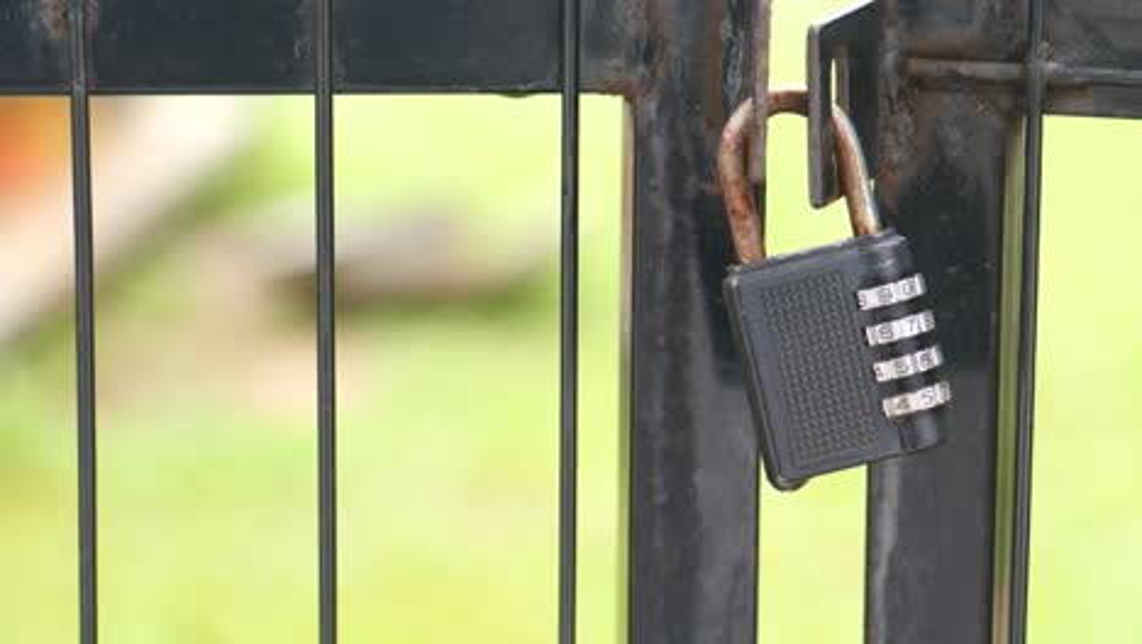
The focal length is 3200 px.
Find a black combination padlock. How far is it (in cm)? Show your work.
Position in the image: (828, 325)
Edges: (769, 96), (867, 462)
Apparent size = √((867 - 769)² + (462 - 96)²) = 379 px
Actual size ≈ 7.6 cm
Depth = focal length · actual size / apparent size = 3200 · 7.6 / 379 = 64.2 cm
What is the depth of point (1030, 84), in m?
0.685
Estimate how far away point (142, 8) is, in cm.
71.1
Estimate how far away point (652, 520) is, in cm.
72.0
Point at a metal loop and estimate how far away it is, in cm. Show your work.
Position in the image: (745, 189)
Edges: (718, 176), (867, 164)
Apparent size = √((867 - 718)² + (176 - 164)²) = 149 px
Actual size ≈ 3.1 cm
Depth = focal length · actual size / apparent size = 3200 · 3.1 / 149 = 66.6 cm
